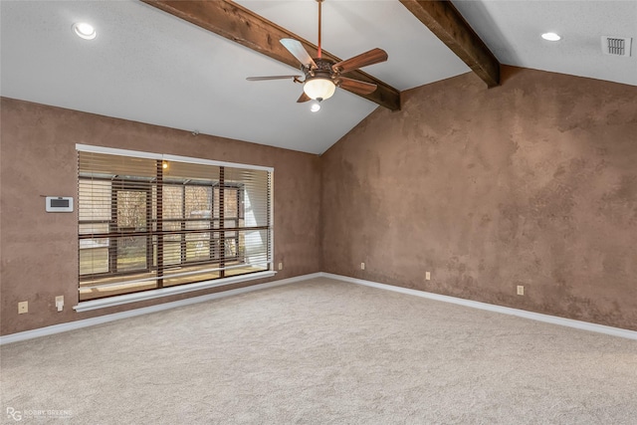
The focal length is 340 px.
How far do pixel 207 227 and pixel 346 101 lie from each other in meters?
2.97

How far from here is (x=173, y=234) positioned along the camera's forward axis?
4.84 meters

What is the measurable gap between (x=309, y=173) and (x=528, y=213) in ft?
12.1

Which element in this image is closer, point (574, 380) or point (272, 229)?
point (574, 380)

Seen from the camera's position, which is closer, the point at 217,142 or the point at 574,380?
the point at 574,380

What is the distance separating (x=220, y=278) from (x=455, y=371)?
3683 millimetres

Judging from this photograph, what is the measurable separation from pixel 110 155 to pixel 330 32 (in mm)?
3013

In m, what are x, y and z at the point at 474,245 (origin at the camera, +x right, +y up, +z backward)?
(2.16, -0.46, -4.77)

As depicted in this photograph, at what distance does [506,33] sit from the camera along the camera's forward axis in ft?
11.1

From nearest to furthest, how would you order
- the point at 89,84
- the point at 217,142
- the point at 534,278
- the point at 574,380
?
the point at 574,380
the point at 89,84
the point at 534,278
the point at 217,142

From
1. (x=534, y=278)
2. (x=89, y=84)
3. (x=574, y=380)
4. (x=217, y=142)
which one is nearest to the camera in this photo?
(x=574, y=380)

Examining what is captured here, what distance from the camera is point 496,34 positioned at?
11.5 ft

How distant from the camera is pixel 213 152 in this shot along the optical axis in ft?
17.0

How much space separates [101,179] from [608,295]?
6.03m

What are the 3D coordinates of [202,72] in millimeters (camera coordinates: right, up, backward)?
(-1292, 1564, -3830)

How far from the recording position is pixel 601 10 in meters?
2.38

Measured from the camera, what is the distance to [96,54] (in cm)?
325

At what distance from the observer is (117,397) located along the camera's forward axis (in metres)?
2.45

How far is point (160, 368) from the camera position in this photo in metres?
2.88

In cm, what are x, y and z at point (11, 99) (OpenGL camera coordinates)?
(-314, 116, -351)

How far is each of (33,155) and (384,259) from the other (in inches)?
190

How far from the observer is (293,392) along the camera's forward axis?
99.4 inches

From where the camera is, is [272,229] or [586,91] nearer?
[586,91]
